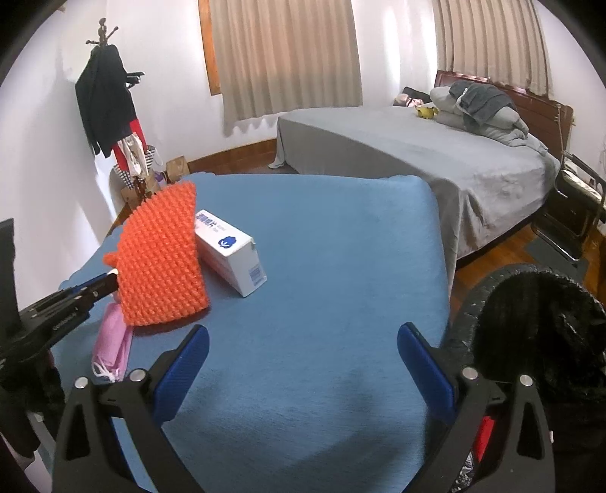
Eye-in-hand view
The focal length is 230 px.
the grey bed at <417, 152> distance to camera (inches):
27
